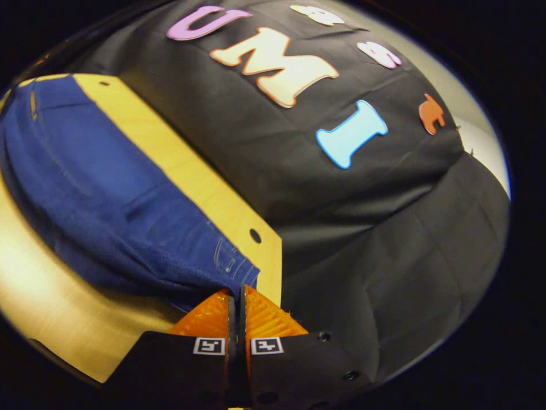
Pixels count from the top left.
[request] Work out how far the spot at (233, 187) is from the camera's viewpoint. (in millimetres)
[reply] Depth: 653 millimetres.
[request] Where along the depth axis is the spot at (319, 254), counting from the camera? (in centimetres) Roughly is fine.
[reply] I'd estimate 83 centimetres.
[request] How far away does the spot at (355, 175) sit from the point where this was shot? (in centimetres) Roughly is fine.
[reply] Estimated at 61 centimetres.
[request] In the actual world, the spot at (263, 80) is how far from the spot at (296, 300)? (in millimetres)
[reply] approx 1052 millimetres
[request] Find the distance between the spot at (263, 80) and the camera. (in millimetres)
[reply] I'd say 443 millimetres.
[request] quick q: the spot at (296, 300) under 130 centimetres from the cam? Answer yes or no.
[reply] Yes
